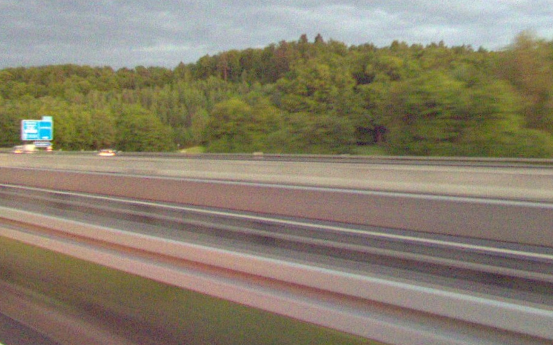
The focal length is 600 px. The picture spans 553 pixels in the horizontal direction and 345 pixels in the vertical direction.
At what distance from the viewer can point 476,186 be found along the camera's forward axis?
1984cm

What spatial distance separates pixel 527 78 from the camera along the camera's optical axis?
233ft

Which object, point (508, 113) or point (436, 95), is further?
point (436, 95)

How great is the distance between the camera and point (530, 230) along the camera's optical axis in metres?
12.5

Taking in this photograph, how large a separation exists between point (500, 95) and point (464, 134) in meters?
7.50

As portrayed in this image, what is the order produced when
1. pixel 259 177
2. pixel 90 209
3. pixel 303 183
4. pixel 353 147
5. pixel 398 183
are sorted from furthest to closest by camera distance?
pixel 353 147
pixel 259 177
pixel 303 183
pixel 398 183
pixel 90 209

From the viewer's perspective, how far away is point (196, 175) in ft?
104

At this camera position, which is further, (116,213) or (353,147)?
(353,147)

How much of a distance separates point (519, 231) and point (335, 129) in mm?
63615

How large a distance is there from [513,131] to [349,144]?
23.5m

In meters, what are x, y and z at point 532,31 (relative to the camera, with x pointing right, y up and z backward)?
(31.58, 16.87, -70.75)

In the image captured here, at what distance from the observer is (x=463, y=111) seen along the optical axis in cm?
5965

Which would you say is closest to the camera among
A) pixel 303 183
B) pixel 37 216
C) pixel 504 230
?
pixel 504 230

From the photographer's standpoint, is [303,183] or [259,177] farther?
[259,177]

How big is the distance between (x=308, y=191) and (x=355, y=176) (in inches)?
79.4

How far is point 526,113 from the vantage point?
68.4m

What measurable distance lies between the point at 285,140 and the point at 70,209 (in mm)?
66495

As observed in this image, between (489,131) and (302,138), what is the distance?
1066 inches

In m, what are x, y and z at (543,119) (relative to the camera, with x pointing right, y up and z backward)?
(32.54, 6.18, -70.31)

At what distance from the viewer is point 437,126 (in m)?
61.8

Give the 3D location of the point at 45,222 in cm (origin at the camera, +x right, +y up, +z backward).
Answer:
(-534, -110, -1501)

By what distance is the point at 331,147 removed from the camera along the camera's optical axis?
2916 inches

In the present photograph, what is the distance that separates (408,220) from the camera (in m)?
14.6
